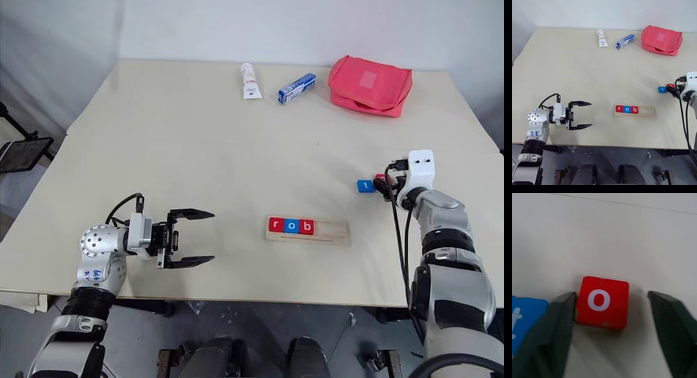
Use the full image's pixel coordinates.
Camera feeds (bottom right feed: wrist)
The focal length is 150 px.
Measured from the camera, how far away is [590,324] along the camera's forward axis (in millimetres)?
89

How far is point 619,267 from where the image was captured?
114 millimetres

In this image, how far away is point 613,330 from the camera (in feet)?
0.305

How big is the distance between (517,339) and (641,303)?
7.7cm

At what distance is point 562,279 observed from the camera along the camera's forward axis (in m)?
0.107

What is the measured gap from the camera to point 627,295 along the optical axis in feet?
0.314

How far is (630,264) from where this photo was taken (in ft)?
0.380

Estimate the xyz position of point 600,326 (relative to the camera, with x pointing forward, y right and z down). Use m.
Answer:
(0.088, -0.002, 0.024)

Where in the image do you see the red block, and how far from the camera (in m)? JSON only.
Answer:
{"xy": [602, 301], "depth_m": 0.093}

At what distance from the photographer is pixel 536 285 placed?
0.338 feet

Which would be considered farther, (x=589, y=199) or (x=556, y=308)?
(x=589, y=199)

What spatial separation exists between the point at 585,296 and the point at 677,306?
0.168ft

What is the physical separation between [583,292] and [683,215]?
128 millimetres

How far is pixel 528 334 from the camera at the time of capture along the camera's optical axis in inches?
2.55

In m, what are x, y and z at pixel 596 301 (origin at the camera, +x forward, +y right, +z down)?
(0.093, -0.005, 0.010)

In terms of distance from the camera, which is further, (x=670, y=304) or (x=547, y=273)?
(x=547, y=273)
